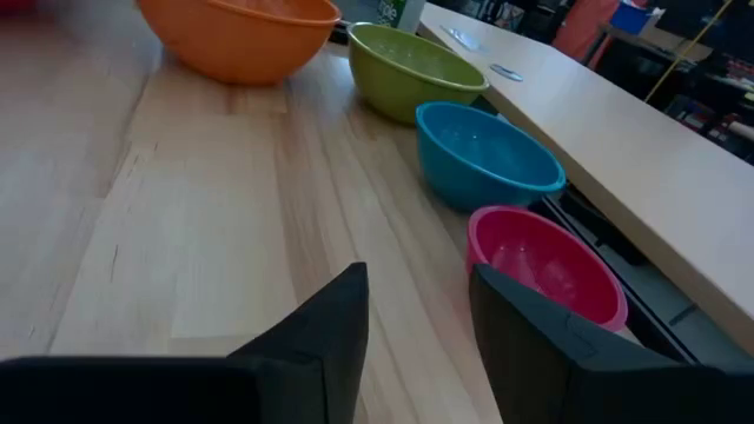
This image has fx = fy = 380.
[request] How far does the hand need to go straight ahead to be even with the pink bowl near (533, 251)? No need to be exact. Use a full sentence.
[reply] The axial distance from the jaws to the pink bowl near (533, 251) is 176 millimeters.
[request] Quick one: lateral offset from the jaws to the pink bowl near (533, 251)? No need to be exact. Use a full sentence.
[reply] The lateral offset of the pink bowl near (533, 251) from the gripper fingertips is 110 millimeters to the right.
